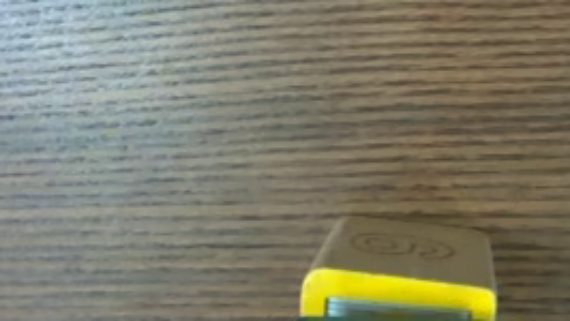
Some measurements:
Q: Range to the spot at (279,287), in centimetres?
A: The depth is 14.3 cm.
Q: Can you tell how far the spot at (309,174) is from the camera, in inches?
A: 5.4 in or so.
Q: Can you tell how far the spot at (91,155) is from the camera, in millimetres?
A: 148 mm.
